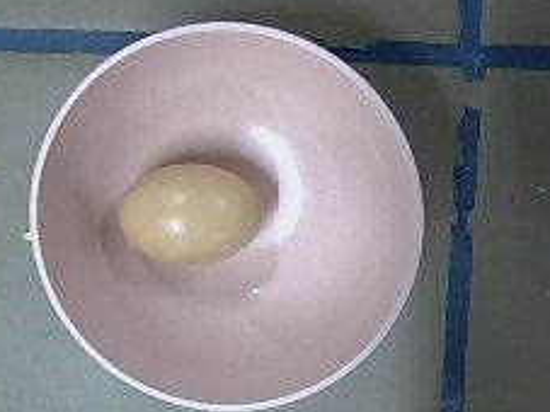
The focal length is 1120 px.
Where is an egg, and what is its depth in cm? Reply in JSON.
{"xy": [190, 212], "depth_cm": 45.4}
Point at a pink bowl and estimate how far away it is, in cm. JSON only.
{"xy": [255, 330], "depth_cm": 47.0}
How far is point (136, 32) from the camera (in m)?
0.48
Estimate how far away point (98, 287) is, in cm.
45.4
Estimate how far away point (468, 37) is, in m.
0.47
